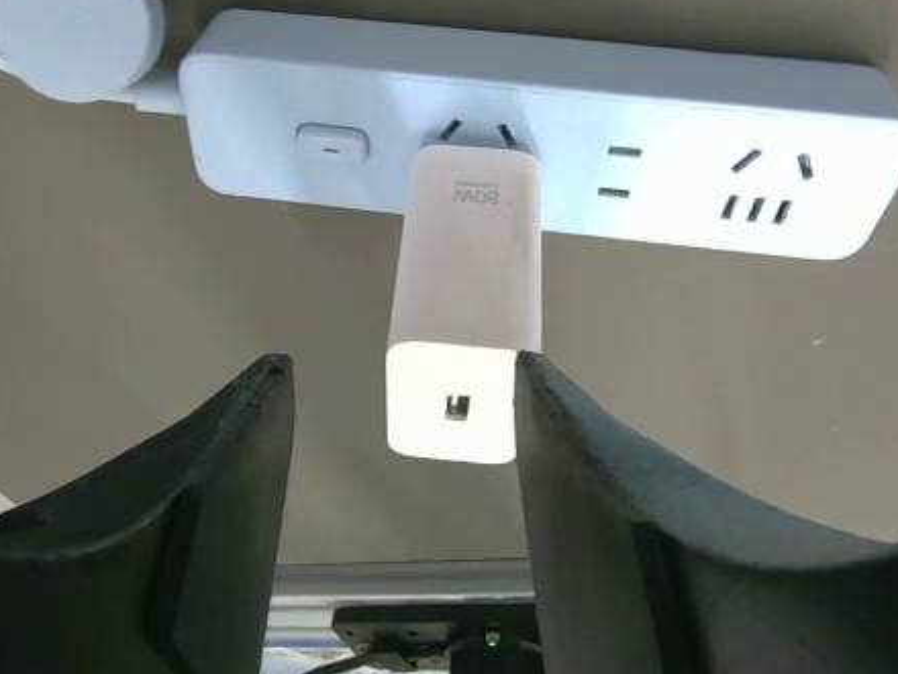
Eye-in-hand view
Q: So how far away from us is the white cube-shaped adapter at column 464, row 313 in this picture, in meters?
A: about 0.160 meters
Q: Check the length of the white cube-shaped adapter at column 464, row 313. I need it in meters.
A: about 0.074 meters
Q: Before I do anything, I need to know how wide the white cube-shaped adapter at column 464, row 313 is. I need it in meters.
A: about 0.030 meters
